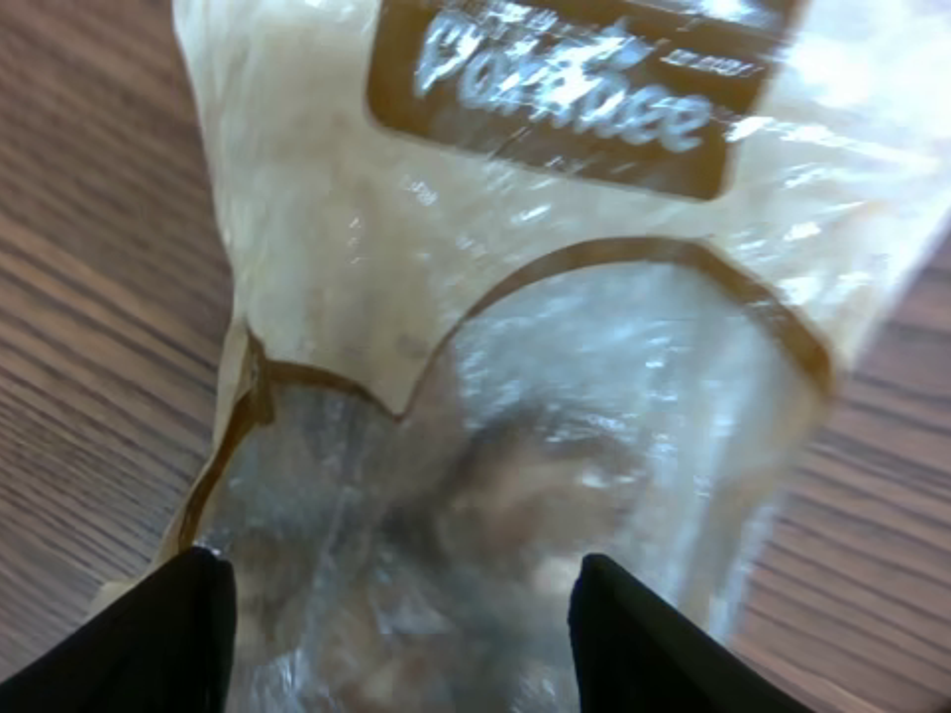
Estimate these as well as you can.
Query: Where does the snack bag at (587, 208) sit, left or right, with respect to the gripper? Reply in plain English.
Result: For the snack bag at (587, 208), it's right.
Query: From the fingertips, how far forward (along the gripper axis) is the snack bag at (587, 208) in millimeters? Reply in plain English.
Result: It's 66 millimeters.
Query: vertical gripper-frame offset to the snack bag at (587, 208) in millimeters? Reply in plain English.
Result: The snack bag at (587, 208) is 41 millimeters up.
